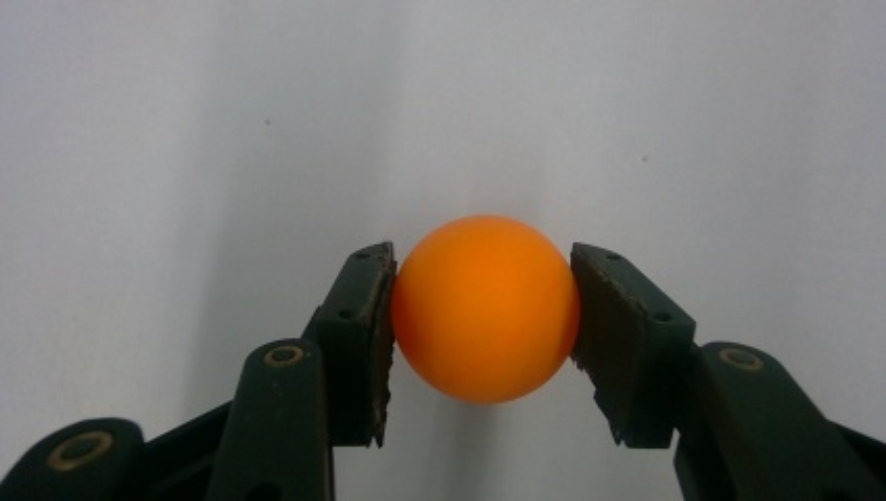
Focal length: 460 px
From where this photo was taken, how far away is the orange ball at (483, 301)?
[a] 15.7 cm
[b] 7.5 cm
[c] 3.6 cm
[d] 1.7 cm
[b]
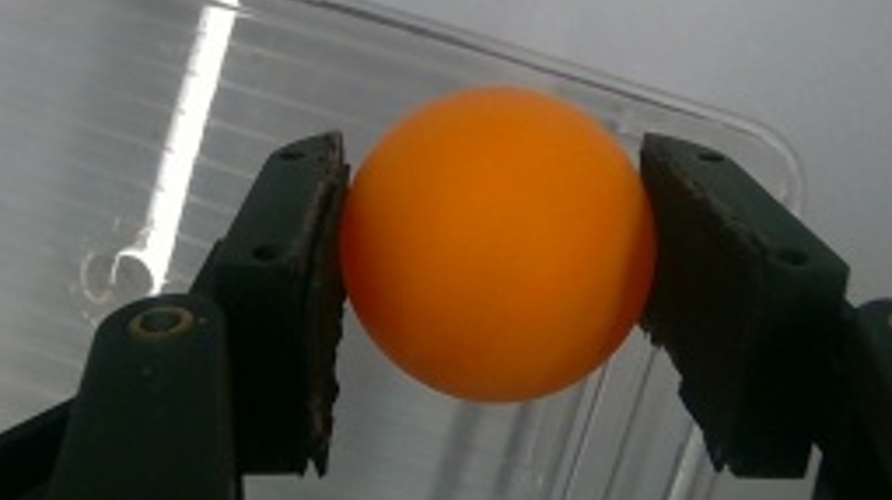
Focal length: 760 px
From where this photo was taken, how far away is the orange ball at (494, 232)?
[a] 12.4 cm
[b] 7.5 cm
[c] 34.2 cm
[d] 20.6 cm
[b]
